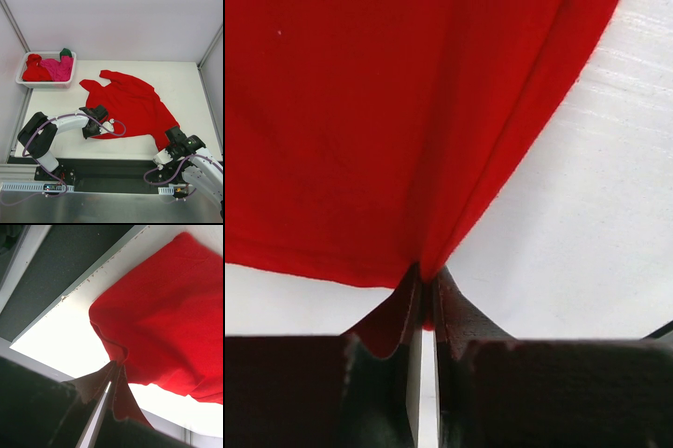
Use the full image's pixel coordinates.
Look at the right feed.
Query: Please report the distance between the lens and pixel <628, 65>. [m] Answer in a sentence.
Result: The distance from the camera to pixel <628, 65> is 0.082 meters.
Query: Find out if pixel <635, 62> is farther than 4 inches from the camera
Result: no
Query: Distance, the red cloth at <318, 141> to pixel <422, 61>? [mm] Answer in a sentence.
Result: The red cloth at <318, 141> and pixel <422, 61> sit about 38 millimeters from each other.
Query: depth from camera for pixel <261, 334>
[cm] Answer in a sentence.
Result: The depth of pixel <261, 334> is 20.4 centimeters.
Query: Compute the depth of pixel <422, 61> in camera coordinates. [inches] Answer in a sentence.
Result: Pixel <422, 61> appears at a camera distance of 3.4 inches.
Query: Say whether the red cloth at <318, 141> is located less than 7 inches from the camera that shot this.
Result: yes
